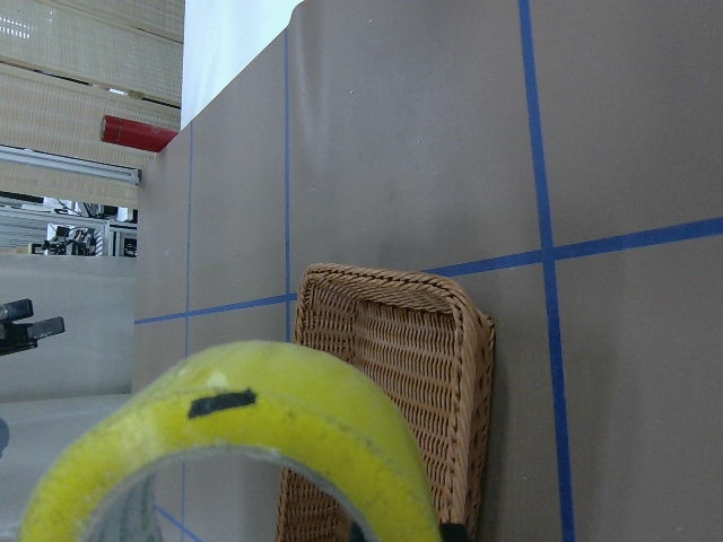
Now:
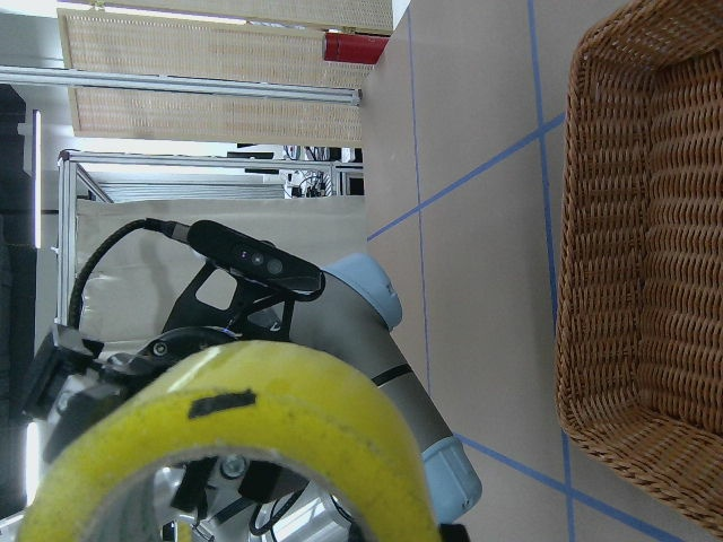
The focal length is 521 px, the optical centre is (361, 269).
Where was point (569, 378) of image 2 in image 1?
[285, 536]
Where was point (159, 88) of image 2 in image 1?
out of view
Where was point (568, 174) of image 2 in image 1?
hidden
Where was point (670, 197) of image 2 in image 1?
hidden
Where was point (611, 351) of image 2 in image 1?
[319, 510]
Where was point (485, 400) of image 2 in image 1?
[229, 517]
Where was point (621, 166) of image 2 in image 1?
hidden
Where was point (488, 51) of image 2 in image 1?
[254, 205]
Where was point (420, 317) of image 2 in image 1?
hidden
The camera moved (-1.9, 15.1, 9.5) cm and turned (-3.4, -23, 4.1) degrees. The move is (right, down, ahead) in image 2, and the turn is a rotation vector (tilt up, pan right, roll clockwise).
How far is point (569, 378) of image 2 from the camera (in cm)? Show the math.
Match in image 1: (285, 536)
Lens distortion: small
Without the rotation = (285, 536) rotated by (3.4, 23, -4.1) degrees = (515, 502)
Shift in y = 502 - 378 = 124 px
Pixels from centre = 502 - 269 = 233 px
Depth = (focal length × move down - pixels from centre × move ahead) / shift = (521 × 15.1 - 233 × 9.5) / 124 = (7867.1 - 2213.5) / 124 = 5653.6 / 124 = 45.6 cm
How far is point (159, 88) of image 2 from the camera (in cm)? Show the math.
Match in image 1: out of view, so can't triangulate
Estimated depth ≈ 125.3 cm
